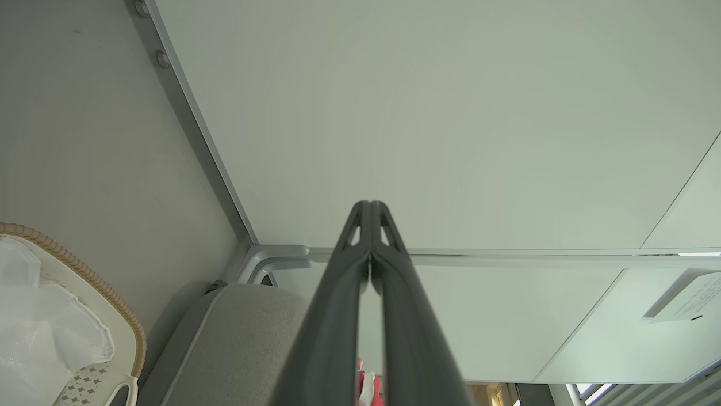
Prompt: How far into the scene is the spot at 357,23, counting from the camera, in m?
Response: about 0.52 m

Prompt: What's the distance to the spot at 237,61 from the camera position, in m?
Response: about 0.57 m

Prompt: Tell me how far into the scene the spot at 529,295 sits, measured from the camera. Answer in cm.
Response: about 88 cm

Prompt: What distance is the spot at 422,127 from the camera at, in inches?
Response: about 25 in

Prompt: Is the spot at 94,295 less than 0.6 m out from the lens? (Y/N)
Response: Y

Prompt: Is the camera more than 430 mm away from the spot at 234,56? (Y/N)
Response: Y

